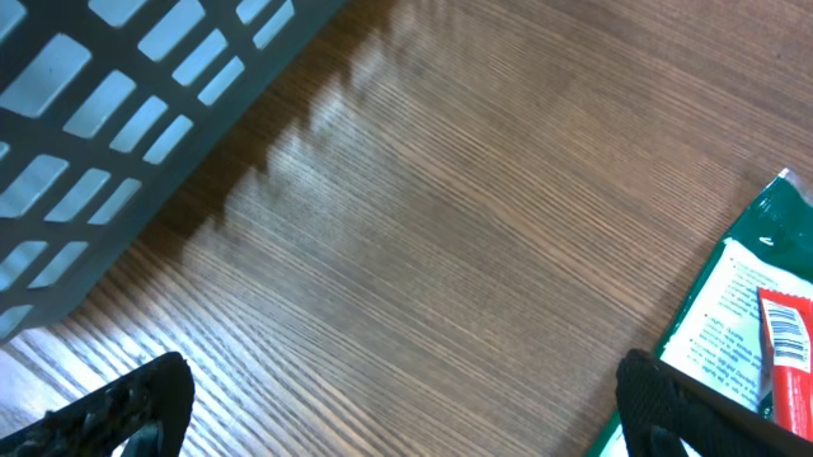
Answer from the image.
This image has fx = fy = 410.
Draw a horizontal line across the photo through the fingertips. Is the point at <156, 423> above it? No.
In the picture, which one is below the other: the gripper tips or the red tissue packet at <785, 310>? The gripper tips.
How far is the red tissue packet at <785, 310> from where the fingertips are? Approx. 21.4 cm.
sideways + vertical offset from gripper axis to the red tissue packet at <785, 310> Right by 18.6 cm, then down by 5.2 cm.
